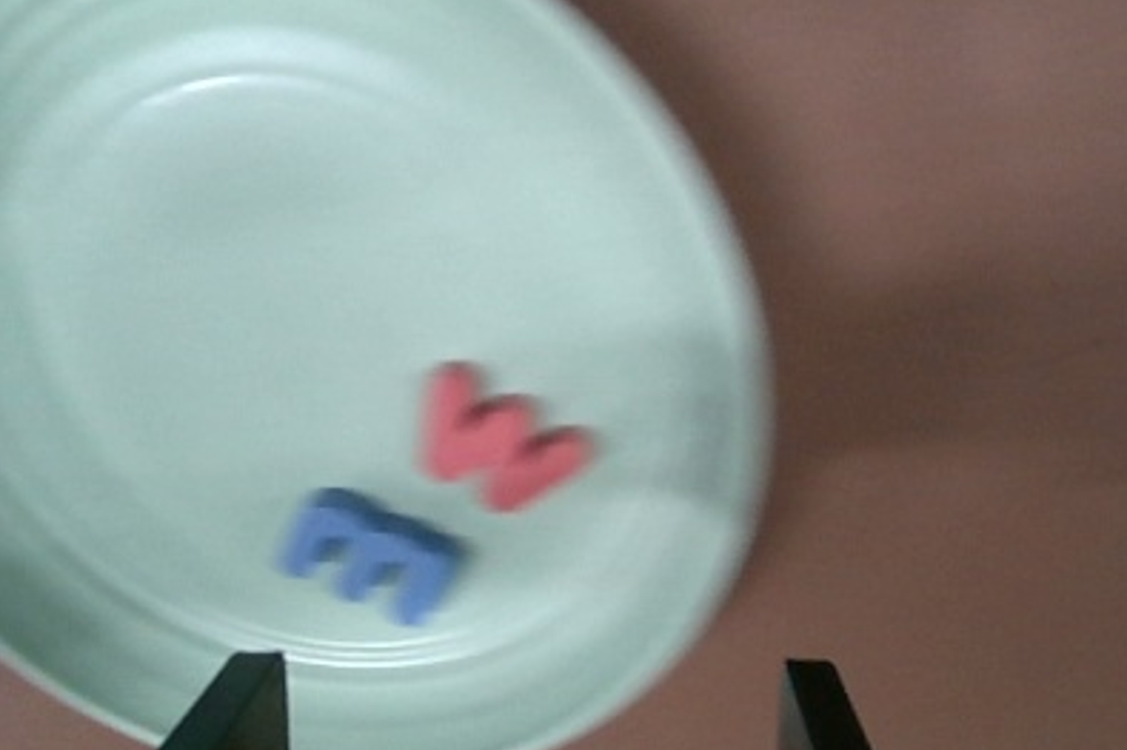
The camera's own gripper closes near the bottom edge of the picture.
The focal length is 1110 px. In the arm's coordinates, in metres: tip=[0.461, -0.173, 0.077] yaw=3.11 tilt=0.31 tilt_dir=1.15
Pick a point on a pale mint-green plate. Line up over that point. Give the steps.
Pale mint-green plate: at (178, 155)
Going straight down, the gripper lands at: (599, 470)
Gap right in the image ≈ -0.085 m
Gap up in the image ≈ 0.067 m
Image right, in the arm's axes = (cos(yaw), sin(yaw)) = (cos(3.11), sin(3.11)) = (-1.000, 0.032)
Image up, in the arm's axes = (-sin(yaw), cos(yaw)) = (-0.032, -1.000)
Move = gap right × image right + gap up × image up = -0.085 × (-1.000, 0.032) + 0.067 × (-0.032, -1.000) = (0.083, -0.070) m
Target = tip + move = (0.461, -0.173) + (0.083, -0.070) = (0.544, -0.243) m
Distance to move = √(0.083² + (-0.070)²) = 0.109 m
Already lined up (within 0.02 m)? 0.109 ≥ 0.02, so no
